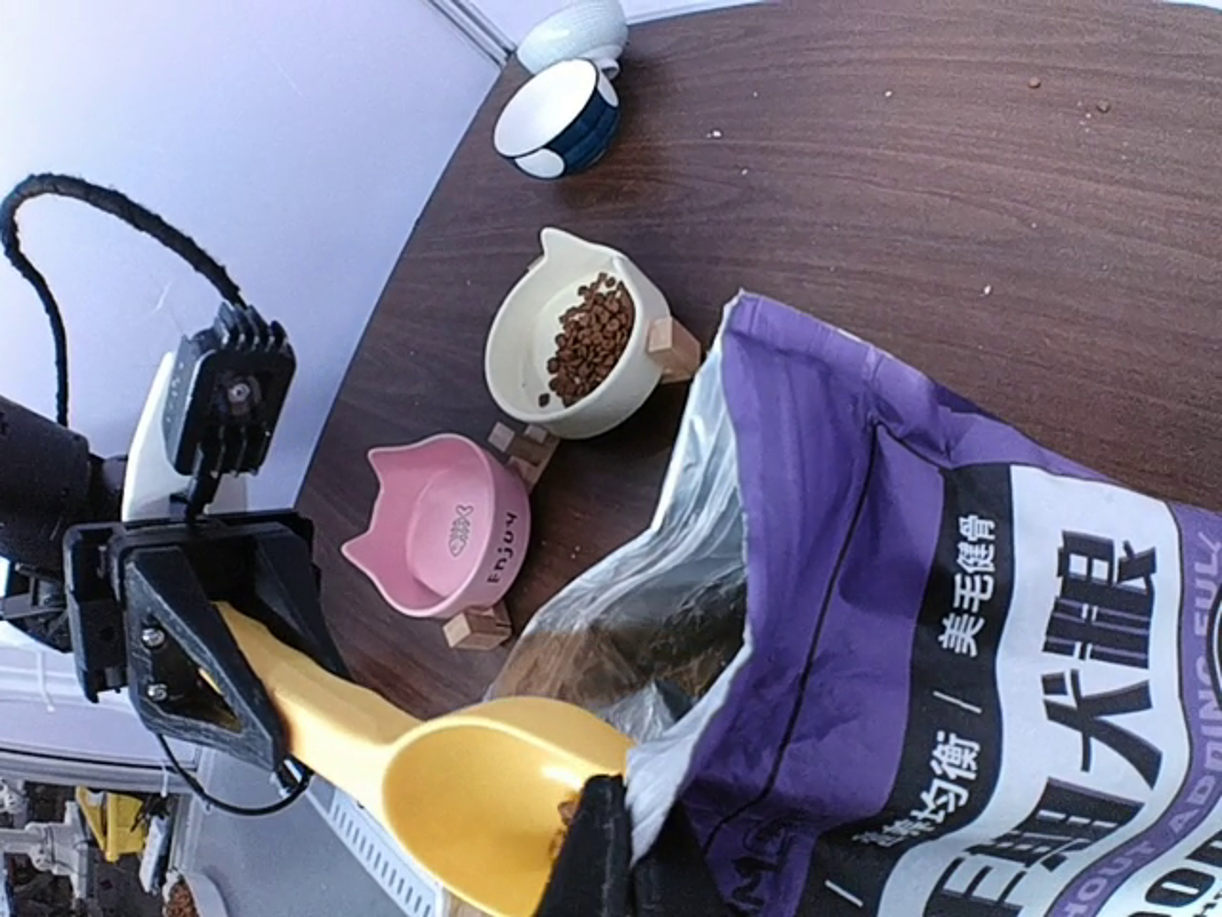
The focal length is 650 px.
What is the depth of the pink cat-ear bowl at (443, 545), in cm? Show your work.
Actual size: about 12.7 cm
Edge pixels: (415, 615), (465, 438)
Size in the image = sqrt((465 - 415)^2 + (615 - 438)^2) = 184 px
Depth = focal length * actual size / size in the image = 650 * 12.7 / 184 = 44.9 cm
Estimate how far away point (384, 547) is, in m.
0.456
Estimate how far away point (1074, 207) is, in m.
0.294
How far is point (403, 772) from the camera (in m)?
0.135
